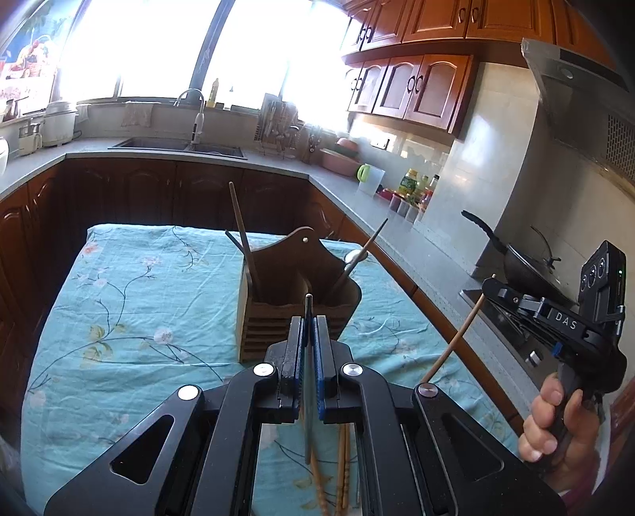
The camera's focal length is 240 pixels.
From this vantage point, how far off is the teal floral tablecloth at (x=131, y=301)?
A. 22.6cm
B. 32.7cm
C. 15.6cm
B. 32.7cm
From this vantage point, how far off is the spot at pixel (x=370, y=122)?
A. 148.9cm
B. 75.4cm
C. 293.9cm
A. 148.9cm
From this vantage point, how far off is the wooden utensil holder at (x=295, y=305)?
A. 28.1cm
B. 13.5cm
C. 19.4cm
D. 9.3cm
A. 28.1cm
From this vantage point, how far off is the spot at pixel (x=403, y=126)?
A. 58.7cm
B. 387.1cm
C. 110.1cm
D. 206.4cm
C. 110.1cm
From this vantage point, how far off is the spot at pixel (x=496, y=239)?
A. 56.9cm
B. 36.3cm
A. 56.9cm
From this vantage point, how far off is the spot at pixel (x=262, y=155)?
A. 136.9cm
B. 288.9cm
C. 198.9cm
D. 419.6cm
A. 136.9cm
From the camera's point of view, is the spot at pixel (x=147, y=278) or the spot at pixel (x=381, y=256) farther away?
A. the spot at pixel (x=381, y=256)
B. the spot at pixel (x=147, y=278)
A. the spot at pixel (x=381, y=256)
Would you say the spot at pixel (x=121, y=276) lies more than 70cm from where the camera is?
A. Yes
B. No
B. No
